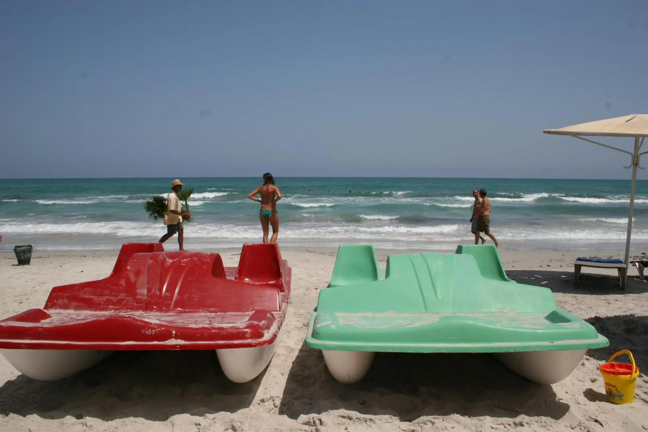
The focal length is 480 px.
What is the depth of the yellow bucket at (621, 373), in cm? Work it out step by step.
Endpoints: (620, 350), (620, 404)
Actual span ≈ 34.9 cm
Apparent span = 404 − 350 = 54 px
Distance = focal length × actual span / apparent span = 480 × 34.9 / 54 = 310.2 cm
